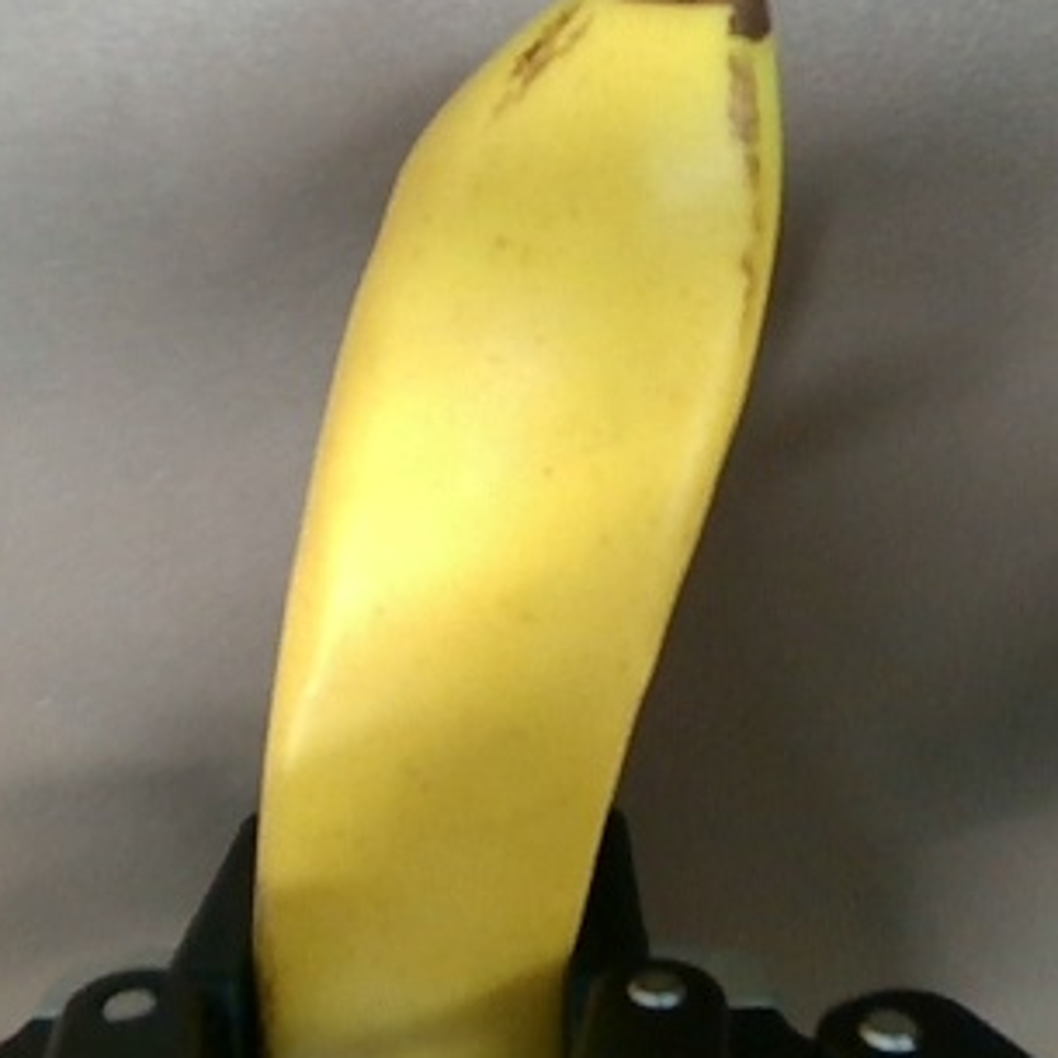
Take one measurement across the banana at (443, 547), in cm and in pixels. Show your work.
Actual span ≈ 3.3 cm
Edge pixels: (308, 512), (670, 608)
Span in the image = √((670 − 308)² + (608 − 512)²) = 375 px
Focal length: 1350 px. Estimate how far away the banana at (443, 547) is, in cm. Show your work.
Depth = focal length × actual span ÷ span in the image = 1350 × 3.3 ÷ 375 = 11.9 cm
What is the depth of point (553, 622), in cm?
11.5
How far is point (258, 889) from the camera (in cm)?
12.7
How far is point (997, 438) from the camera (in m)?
0.15
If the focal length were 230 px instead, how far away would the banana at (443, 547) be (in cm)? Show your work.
Depth = focal length × actual span ÷ span in the image = 230 × 3.3 ÷ 375 = 2.0 cm
